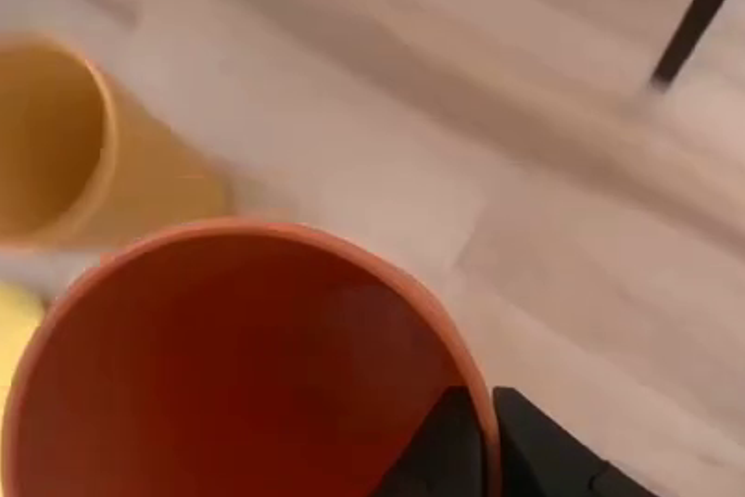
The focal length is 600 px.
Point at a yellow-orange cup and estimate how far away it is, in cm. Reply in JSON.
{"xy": [56, 167], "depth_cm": 29.3}
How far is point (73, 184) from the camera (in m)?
0.30
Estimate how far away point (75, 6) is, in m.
0.38
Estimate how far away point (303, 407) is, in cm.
16.0
